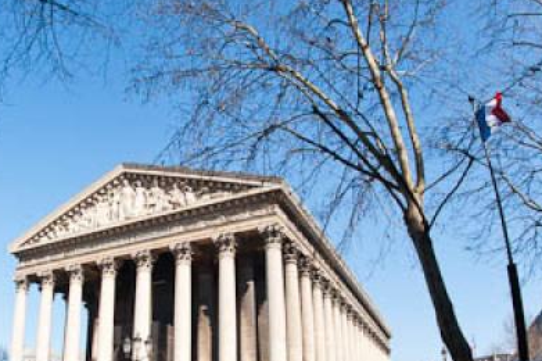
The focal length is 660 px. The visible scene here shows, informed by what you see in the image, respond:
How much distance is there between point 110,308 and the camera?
41096mm

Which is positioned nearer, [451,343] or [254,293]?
[451,343]

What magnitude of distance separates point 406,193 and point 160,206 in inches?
1221

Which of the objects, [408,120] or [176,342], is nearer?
[408,120]

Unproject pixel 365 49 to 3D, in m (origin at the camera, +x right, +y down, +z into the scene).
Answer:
(1.70, -2.38, 12.80)

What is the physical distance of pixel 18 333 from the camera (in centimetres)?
4510

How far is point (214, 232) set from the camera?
38627 mm

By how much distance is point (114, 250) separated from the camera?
42410 mm

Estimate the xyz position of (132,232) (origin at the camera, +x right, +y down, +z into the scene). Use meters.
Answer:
(-8.98, 3.36, 41.96)

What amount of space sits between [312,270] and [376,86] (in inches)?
1242

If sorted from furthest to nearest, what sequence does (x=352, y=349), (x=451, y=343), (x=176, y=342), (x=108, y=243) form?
1. (x=352, y=349)
2. (x=108, y=243)
3. (x=176, y=342)
4. (x=451, y=343)

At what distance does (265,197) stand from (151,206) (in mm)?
8469

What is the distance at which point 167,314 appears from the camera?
45.5m

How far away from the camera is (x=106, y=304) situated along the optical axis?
41.1 meters

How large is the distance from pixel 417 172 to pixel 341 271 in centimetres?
4160

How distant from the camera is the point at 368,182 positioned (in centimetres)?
1311

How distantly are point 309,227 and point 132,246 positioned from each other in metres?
11.4

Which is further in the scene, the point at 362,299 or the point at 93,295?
the point at 362,299

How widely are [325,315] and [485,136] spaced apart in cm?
3362

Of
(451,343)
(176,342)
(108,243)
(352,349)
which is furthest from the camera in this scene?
(352,349)

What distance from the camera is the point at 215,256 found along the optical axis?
140 feet

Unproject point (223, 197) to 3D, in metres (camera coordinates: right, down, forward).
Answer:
(-2.79, 1.05, 38.56)

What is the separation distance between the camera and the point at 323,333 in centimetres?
4463
